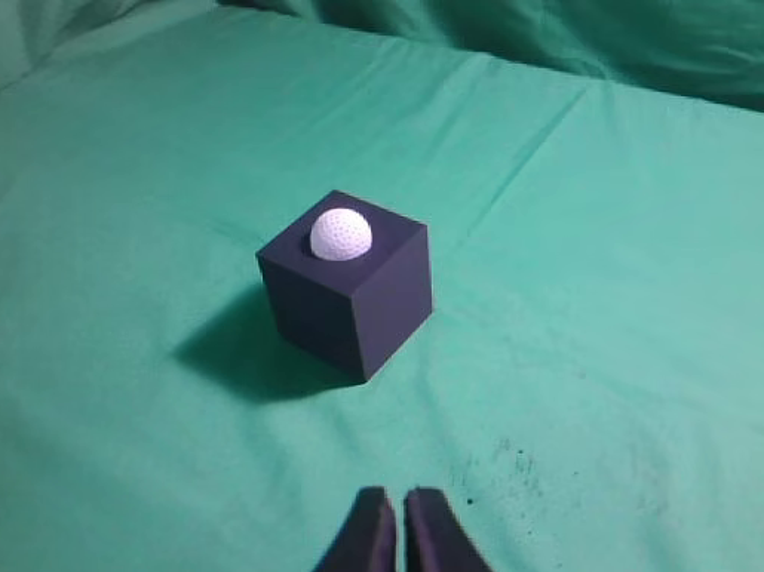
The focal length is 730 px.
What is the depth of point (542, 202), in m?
0.618
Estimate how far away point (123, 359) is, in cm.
53.9
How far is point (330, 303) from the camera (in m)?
0.455
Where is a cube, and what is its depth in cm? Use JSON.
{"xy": [355, 310], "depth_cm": 44.6}
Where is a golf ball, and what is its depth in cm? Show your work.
Position in the image: (341, 236)
Opposite edges: (310, 234), (371, 234)
Size in the image = 371 - 310 = 61 px
Real size ≈ 3.9 cm
Depth = focal length · real size / size in the image = 730 · 3.9 / 61 = 46.7 cm
